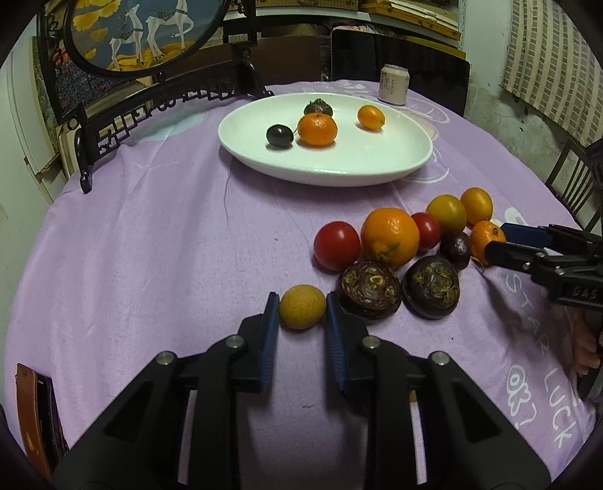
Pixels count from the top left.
**Question:** Please compute the straight-line distance between the dark cherry at pixel (279,136) and the kumquat at pixel (371,117). In inches, please.
**Answer:** 5 inches

**Question:** Please compute the straight-line distance between the point at (475,156) and the white plate at pixel (320,176). In inches, please.
**Answer:** 11 inches

**Question:** Please compute the straight-line distance between the small yellow round fruit at pixel (302,307) and the point at (252,378). In inches, please.
**Answer:** 2 inches

**Question:** Please compute the straight-line distance between the point at (191,262) and the can at pixel (394,84). In inches, please.
**Answer:** 20 inches

**Question:** Please compute the straight-line distance between the point at (274,300) and the point at (380,304). In inches, please.
**Answer:** 2 inches

**Question:** Camera distance of the dark cherry at pixel (279,136)? In inches, please.
**Answer:** 9 inches

**Question:** Guess how far the kumquat at pixel (371,117) is from the lens. In inches, please.
**Answer:** 11 inches

